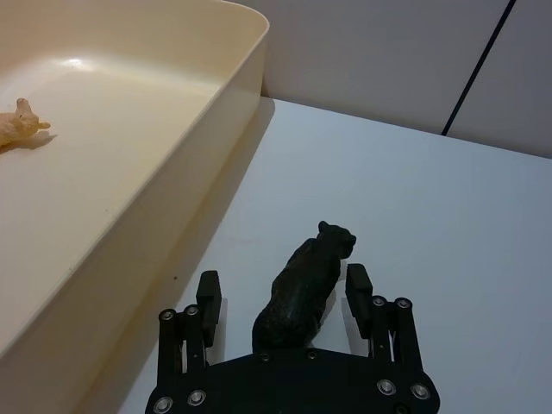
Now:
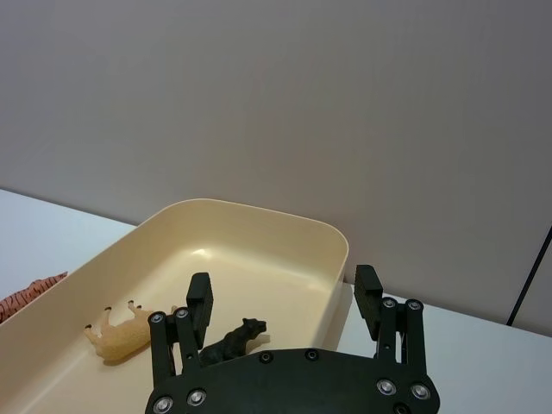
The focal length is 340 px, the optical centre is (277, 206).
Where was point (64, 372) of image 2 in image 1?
out of view
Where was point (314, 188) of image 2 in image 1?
out of view
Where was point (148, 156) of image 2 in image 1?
out of view
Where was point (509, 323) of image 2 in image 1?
[444, 131]
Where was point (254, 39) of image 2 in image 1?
out of view
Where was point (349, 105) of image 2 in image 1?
out of view
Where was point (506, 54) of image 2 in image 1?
out of view
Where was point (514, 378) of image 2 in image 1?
[445, 178]
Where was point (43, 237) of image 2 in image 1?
out of view
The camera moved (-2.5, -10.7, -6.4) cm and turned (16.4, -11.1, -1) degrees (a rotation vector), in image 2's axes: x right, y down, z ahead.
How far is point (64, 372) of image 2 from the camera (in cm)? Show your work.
Same point in image 1: out of view, so can't triangulate
Depth ≈ 33.4 cm
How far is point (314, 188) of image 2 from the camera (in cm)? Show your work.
Same point in image 1: out of view, so can't triangulate
Depth ≈ 39.6 cm
